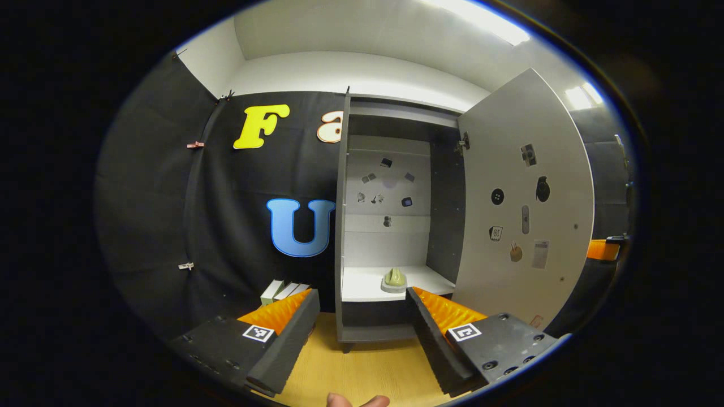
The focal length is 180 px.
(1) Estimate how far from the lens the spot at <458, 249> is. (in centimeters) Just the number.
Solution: 51.7
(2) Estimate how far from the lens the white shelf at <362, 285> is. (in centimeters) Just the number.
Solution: 52.8
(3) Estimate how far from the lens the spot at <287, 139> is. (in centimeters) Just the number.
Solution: 82.9
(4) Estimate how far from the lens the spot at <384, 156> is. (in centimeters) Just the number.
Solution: 78.5
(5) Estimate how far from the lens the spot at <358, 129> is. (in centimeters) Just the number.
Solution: 64.9
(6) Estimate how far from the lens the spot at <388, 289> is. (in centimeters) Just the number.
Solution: 48.0
